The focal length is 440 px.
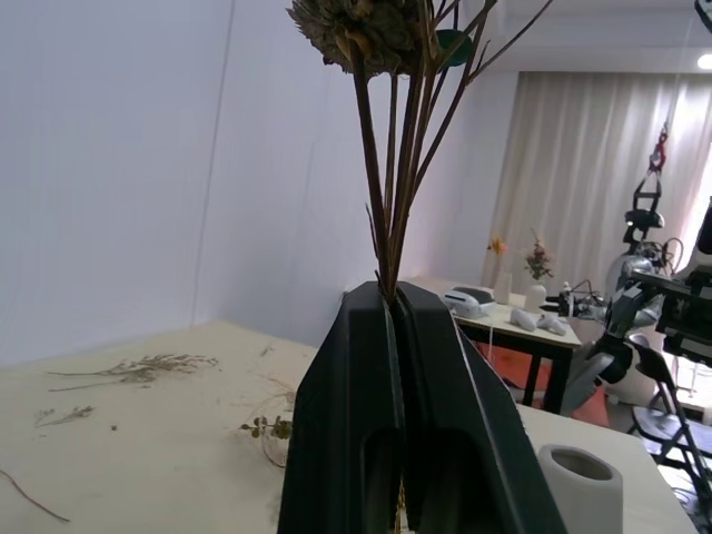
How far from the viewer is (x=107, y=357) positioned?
0.648 meters

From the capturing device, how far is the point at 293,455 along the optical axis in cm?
6.0

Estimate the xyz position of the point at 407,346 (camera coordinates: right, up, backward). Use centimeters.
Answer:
(0.9, -1.2, -7.0)

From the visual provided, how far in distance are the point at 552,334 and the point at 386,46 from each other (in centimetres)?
138.5

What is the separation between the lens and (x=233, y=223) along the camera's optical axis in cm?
91.0

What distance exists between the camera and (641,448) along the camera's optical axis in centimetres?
66.1

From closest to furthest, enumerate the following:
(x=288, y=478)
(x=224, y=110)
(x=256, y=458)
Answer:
(x=288, y=478)
(x=256, y=458)
(x=224, y=110)

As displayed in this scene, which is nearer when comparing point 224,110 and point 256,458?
point 256,458

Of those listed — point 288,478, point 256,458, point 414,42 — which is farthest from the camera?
point 256,458

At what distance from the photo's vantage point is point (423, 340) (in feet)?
0.227

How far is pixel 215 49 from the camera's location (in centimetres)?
77.6

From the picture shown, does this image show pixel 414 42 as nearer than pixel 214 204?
Yes

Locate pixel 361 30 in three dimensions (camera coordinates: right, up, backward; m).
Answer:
(0.002, 0.051, -0.094)

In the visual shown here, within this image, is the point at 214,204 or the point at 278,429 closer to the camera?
the point at 278,429

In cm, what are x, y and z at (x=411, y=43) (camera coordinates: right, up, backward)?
(1.2, 4.7, -9.1)

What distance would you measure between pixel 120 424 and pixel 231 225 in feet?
1.656

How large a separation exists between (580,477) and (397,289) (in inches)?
7.90

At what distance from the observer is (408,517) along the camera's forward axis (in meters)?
0.066

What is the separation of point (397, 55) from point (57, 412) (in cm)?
55.0

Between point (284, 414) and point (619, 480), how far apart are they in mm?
415

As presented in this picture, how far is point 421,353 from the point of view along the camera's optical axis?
0.221 ft

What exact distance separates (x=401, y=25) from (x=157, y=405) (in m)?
0.548

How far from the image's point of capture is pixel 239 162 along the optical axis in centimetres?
88.9
